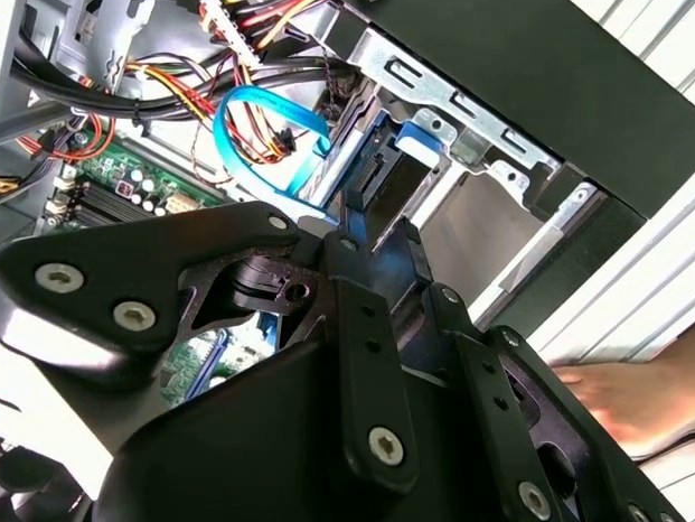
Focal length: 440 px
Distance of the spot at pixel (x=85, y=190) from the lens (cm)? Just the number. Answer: 31.8
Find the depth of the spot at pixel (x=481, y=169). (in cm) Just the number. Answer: 17.1
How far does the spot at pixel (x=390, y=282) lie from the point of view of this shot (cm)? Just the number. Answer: 14.4
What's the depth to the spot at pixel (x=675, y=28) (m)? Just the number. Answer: 0.293
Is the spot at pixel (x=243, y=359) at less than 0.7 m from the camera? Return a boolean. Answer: true
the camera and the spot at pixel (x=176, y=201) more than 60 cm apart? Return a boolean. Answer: false
